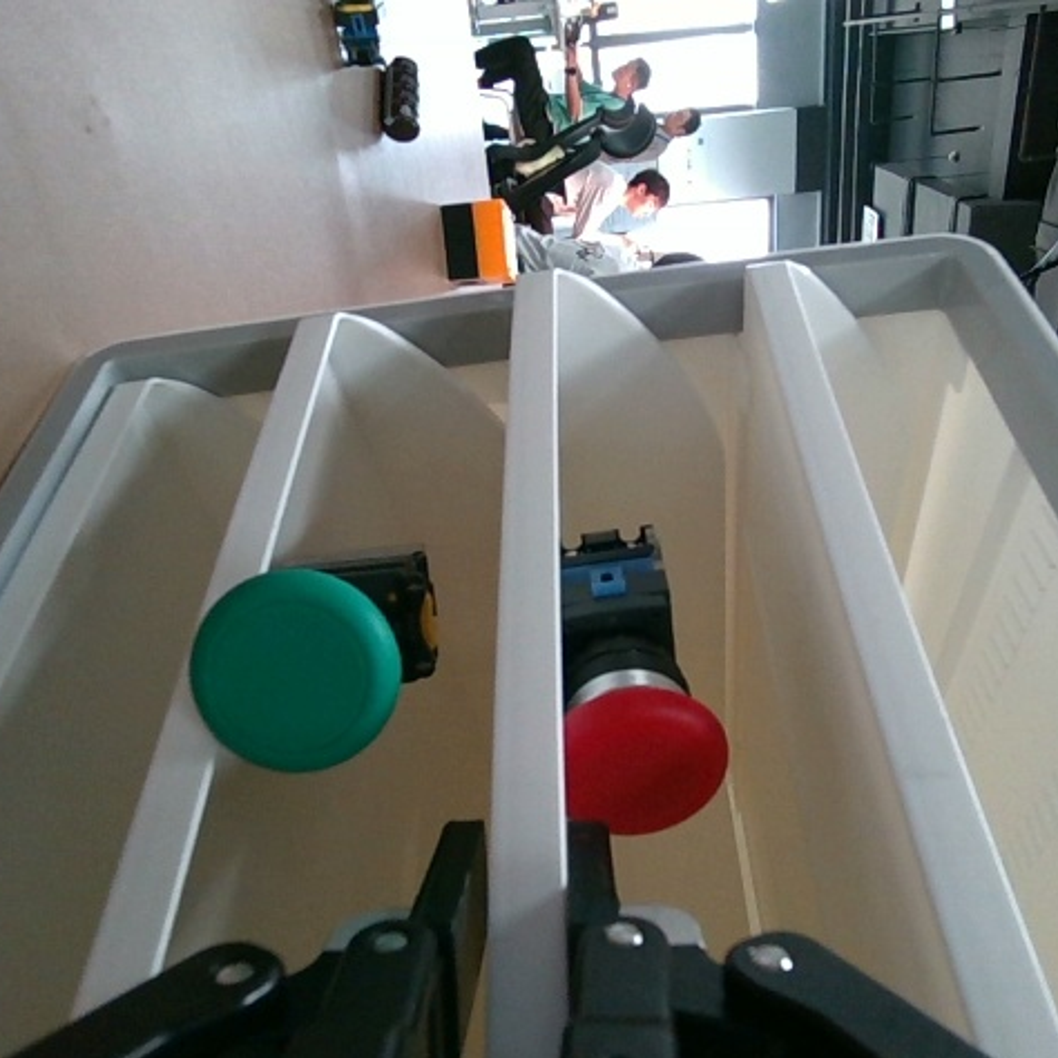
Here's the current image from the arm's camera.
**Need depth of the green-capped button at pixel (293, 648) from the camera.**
About 15.7 cm from the camera.

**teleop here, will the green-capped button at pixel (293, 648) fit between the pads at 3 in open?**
yes

